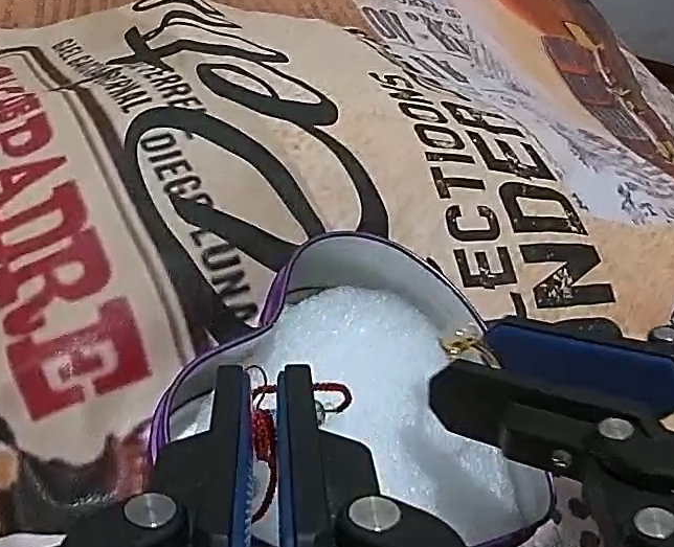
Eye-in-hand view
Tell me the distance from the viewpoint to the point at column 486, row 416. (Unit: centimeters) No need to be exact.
14 cm
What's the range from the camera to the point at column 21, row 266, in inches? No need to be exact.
7 in
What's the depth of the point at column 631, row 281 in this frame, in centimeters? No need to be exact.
26 cm
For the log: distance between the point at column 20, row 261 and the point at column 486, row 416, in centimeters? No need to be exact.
14 cm
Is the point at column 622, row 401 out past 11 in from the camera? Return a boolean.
false
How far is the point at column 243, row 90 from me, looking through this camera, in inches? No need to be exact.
10 in
